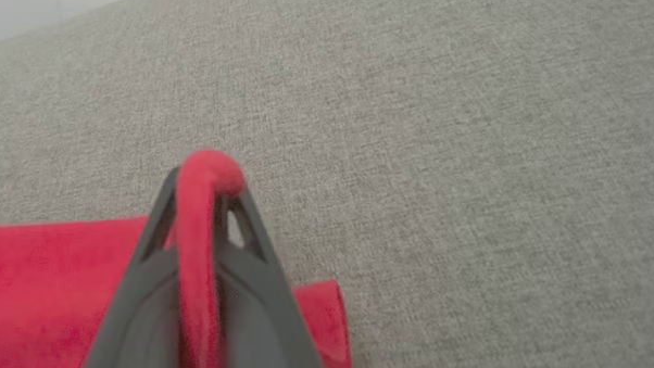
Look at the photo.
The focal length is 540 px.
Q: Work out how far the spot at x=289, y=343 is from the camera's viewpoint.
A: 6.7 centimetres
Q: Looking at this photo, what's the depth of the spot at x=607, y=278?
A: 14.8 centimetres
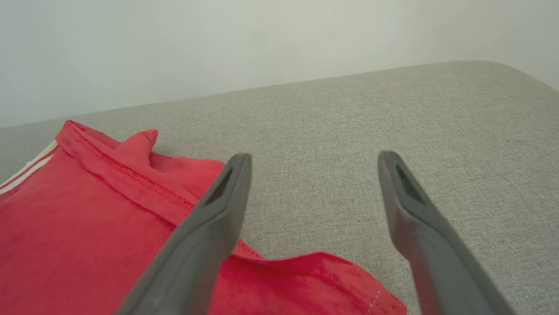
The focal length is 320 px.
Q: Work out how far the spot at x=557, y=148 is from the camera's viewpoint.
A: 24.2 centimetres
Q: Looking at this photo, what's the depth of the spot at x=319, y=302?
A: 17.6 centimetres
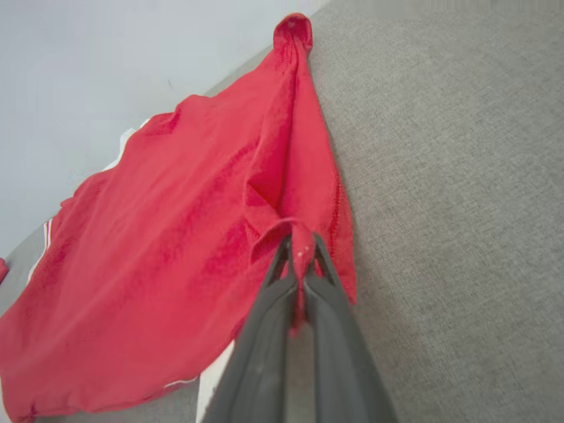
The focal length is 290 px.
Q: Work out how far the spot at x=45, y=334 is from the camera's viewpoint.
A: 27.6 centimetres
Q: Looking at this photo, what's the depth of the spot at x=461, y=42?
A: 18.4 centimetres
